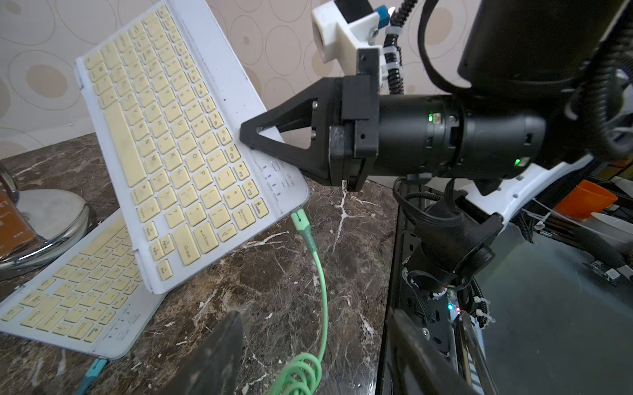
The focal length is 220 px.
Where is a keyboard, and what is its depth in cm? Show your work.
Pixel: (170, 95)
Opposite edges: (110, 175), (257, 95)
Apparent span = sqrt((257 - 110)**2 + (175 - 95)**2) = 167 px
True span ~ 14.6 cm
Depth = focal length * true span / apparent span = 220 * 14.6 / 167 = 19.2 cm
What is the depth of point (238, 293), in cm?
29.5
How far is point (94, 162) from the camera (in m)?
0.44
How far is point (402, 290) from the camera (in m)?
0.34
